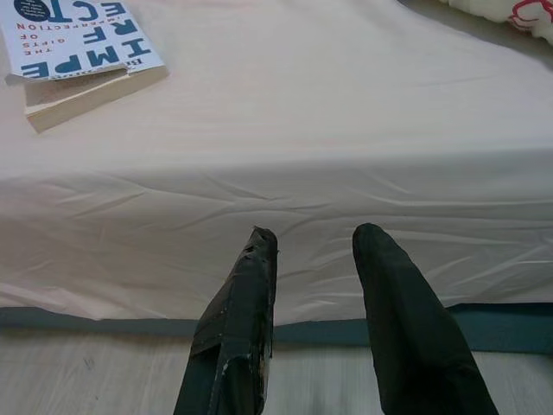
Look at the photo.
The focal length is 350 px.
Q: How do point <257, 266> and point <225, 39> compare, which is closer to the camera?
A: Point <257, 266>
Q: Depth comparison between point <281, 224> and point <163, 25>: which is farther?
A: Point <163, 25>
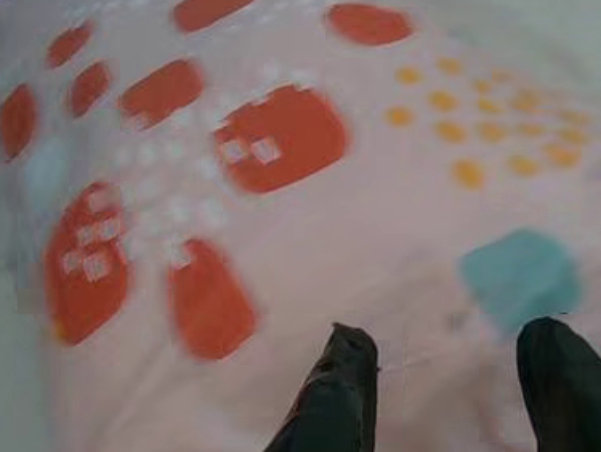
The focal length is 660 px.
Q: How do point <303, 151> and point <528, 335> compare, which is closer to the camera?
A: Point <528, 335>
Q: Depth comparison between point <454, 279> and point <191, 194>: which is farther?
A: Point <191, 194>
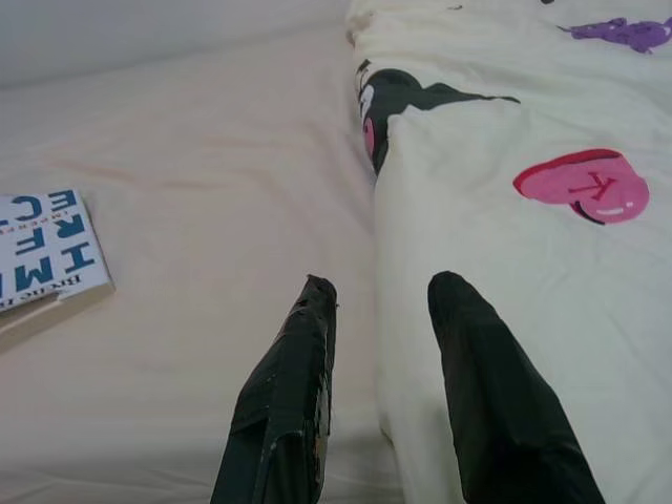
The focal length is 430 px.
Q: How do point <28, 485> and point <605, 316> compare, which is closer to the camera?
A: Point <605, 316>
Q: Depth comparison between point <150, 395> and point <651, 420>: which is farther?
A: Point <150, 395>
